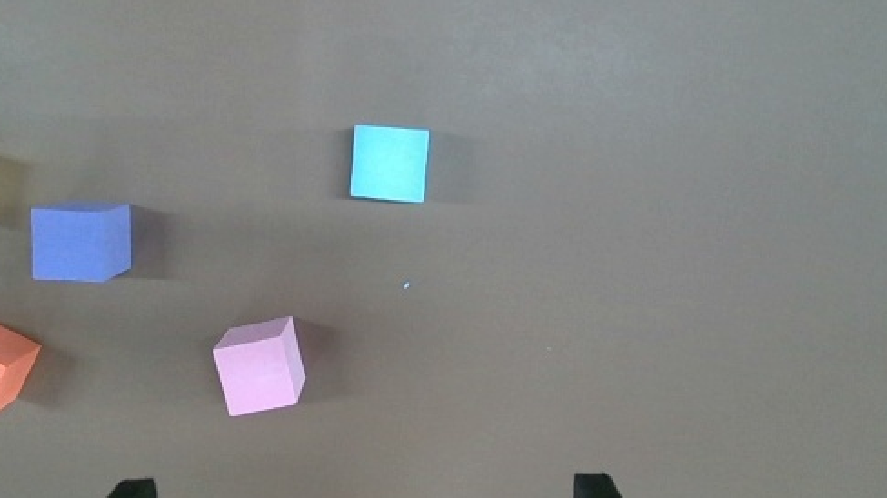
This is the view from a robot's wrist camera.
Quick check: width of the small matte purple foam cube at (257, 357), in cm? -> Somewhere near 6.8cm.
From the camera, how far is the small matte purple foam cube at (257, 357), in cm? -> I'd estimate 58.9cm.
